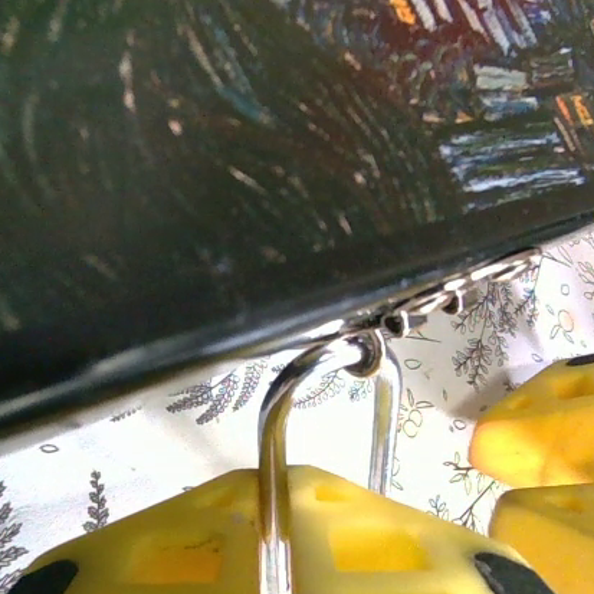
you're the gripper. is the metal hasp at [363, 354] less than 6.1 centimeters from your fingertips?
yep
